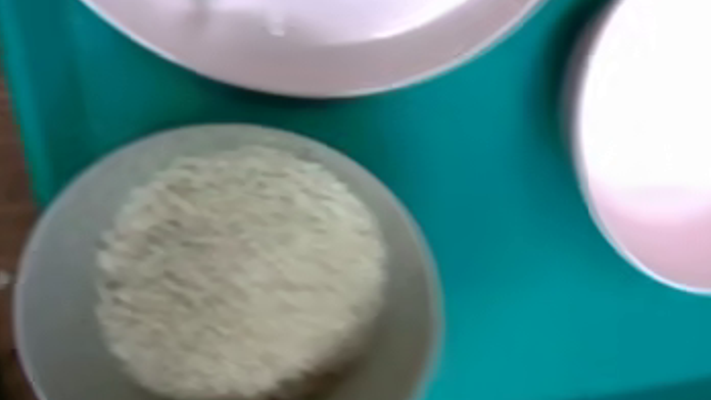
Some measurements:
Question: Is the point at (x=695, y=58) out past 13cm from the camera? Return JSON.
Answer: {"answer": true}

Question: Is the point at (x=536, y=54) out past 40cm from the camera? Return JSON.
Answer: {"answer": false}

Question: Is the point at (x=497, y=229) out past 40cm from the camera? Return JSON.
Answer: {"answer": false}

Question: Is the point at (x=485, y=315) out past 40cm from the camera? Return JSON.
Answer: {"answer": false}

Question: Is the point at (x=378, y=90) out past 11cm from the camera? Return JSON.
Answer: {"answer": true}

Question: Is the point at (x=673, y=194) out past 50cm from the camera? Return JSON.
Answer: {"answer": false}

